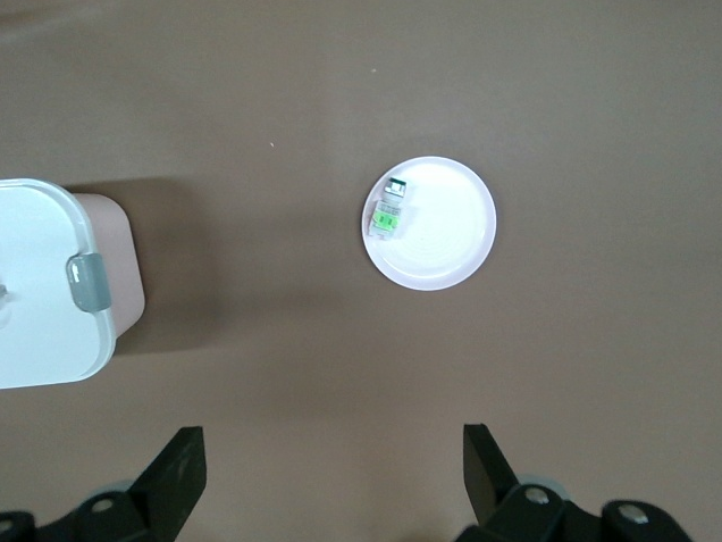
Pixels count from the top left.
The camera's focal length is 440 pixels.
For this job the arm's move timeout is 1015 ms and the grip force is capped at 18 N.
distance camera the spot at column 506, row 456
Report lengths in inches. About 27.6 inches
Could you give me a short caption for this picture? Small clear-and-green item on a dish
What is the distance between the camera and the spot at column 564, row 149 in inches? About 23.6 inches
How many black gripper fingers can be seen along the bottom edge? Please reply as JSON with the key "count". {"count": 2}
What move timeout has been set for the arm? The move timeout is set to 1015 ms.
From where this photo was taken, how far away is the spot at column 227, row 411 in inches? About 27.2 inches
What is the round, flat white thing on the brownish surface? A plate
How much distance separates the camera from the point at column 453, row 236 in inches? About 24.6 inches
